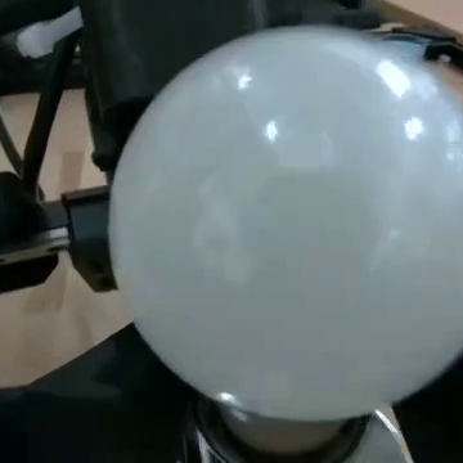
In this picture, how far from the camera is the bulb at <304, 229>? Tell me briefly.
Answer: 6 centimetres or so.
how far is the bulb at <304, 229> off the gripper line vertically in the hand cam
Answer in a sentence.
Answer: Offset is 4 centimetres up.
